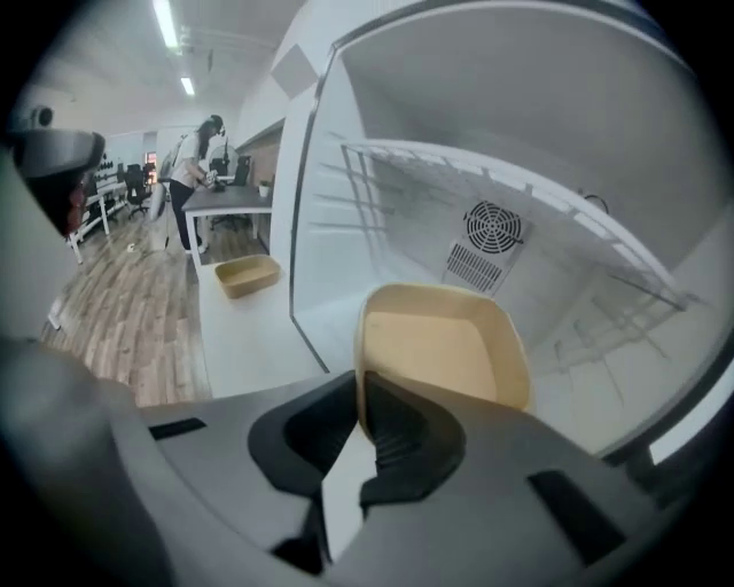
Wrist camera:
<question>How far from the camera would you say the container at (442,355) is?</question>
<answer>Approximately 14.8 centimeters.</answer>
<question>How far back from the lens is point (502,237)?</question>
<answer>Approximately 21.1 centimeters.</answer>
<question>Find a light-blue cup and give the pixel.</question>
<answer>This photo doesn't show any light-blue cup.</answer>
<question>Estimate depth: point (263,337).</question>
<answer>Approximately 32.7 centimeters.</answer>
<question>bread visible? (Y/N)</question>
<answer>N.</answer>
